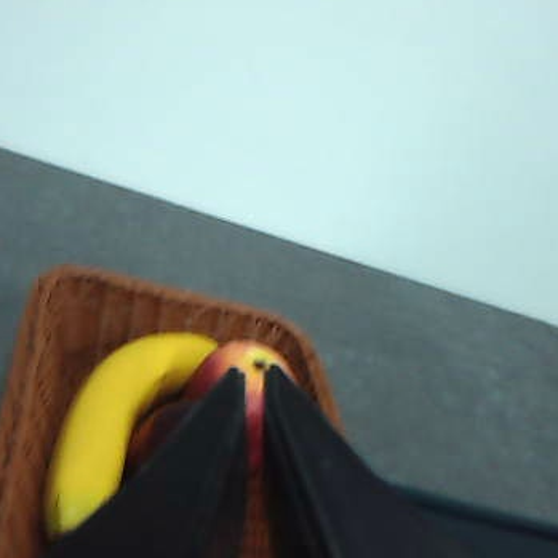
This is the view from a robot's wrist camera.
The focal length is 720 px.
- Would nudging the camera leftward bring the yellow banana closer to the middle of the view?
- Yes.
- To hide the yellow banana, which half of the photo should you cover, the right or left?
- Left.
